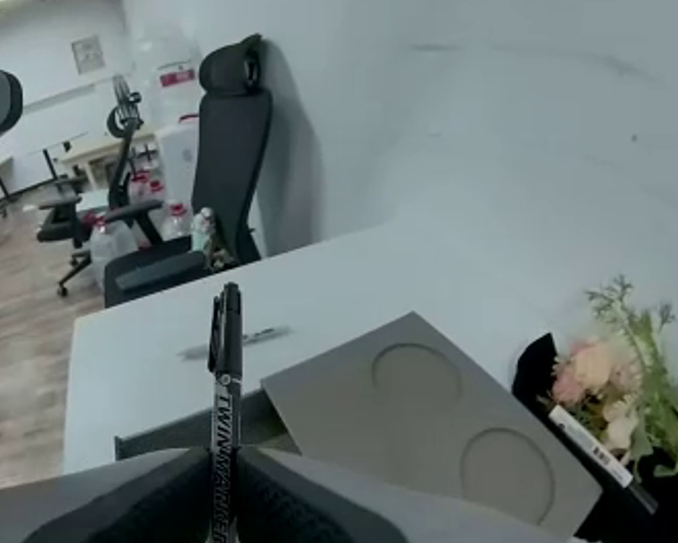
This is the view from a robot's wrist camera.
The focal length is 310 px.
Distance of the spot at (411, 315) from the lens? Reply in plain English. Answer: The spot at (411, 315) sits about 35 cm away.
Depth reading at the spot at (190, 179)? Reply in plain English. Answer: Estimated at 148 cm.
Compute the norm of the vector from the spot at (190, 179) to the spot at (132, 81). Reply in plain English. Answer: It's about 414 cm.
